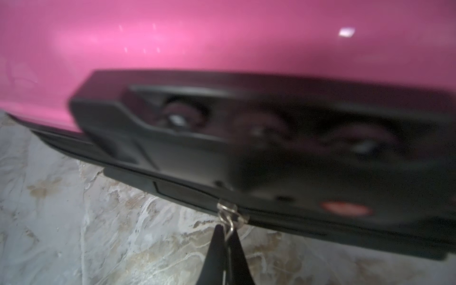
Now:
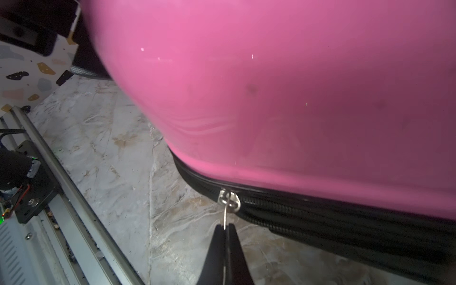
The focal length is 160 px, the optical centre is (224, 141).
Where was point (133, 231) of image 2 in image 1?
out of view
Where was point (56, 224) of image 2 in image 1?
out of view
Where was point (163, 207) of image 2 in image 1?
[100, 273]
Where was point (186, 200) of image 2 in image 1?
[130, 257]
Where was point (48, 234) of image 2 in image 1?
out of view
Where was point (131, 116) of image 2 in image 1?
[53, 153]
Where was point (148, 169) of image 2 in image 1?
[79, 224]
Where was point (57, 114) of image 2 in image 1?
out of view
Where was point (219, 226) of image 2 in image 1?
on the gripper
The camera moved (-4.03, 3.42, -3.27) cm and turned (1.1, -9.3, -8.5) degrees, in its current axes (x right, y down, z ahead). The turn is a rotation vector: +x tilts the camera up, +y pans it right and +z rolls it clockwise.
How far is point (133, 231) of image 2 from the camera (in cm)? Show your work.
Same point in image 1: out of view, so can't triangulate
Depth by eye ≈ 22.8 cm
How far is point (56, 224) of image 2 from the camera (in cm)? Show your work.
Same point in image 1: out of view, so can't triangulate
Depth by eye ≈ 26.6 cm
